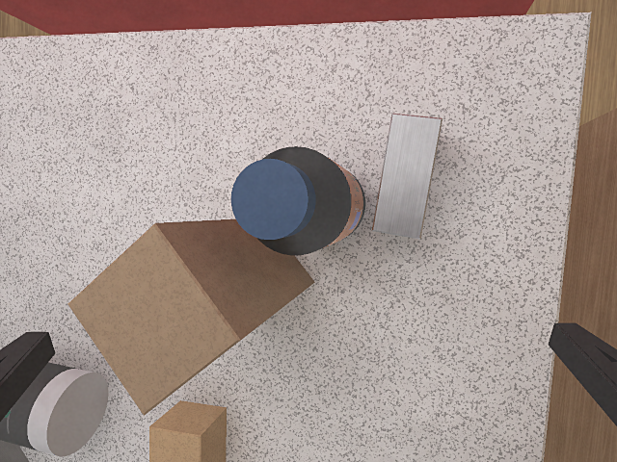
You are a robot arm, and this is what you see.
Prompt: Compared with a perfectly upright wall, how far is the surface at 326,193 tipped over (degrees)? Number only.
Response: 28

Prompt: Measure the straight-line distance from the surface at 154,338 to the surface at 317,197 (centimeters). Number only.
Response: 8.2

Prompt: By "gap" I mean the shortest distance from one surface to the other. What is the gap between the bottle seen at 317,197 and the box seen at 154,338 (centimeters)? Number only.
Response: 1.3

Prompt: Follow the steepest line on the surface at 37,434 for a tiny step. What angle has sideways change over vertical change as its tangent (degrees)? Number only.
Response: 85

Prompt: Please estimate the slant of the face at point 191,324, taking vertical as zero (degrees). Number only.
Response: 90

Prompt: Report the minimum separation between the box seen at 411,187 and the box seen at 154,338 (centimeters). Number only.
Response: 5.3

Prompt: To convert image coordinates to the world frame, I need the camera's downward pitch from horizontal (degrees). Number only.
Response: 76

